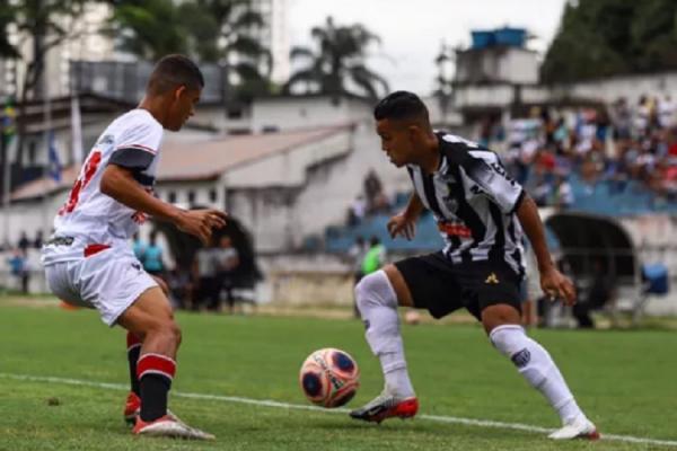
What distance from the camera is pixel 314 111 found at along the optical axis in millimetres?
68125

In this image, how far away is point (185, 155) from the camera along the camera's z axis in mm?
60656

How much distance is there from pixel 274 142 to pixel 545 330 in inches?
1214

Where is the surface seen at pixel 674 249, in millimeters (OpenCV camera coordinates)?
(7610, 550, 37625)

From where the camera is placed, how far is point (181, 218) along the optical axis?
8.62 meters

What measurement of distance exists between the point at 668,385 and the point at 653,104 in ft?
97.5

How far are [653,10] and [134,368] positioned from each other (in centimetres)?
6243

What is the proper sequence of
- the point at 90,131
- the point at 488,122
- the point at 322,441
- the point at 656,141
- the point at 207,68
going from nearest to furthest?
the point at 322,441 < the point at 656,141 < the point at 488,122 < the point at 90,131 < the point at 207,68

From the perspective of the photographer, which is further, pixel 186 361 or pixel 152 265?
pixel 152 265

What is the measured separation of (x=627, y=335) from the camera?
27875mm

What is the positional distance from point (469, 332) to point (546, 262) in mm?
18283

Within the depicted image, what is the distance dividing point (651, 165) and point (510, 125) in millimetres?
9376

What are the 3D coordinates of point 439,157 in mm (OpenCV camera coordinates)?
(596, -403, 9797)

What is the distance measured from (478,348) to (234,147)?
3855 cm

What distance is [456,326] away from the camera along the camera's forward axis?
30938mm

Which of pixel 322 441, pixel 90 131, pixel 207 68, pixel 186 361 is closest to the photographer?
pixel 322 441

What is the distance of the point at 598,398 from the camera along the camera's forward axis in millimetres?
13961

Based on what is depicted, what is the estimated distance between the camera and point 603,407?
42.4 feet

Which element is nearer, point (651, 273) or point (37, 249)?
point (651, 273)

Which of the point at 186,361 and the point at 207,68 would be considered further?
the point at 207,68

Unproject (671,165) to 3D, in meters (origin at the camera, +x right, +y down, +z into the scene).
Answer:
(8.08, -1.46, 40.22)

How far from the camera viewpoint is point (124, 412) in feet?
32.6

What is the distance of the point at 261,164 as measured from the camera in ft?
179
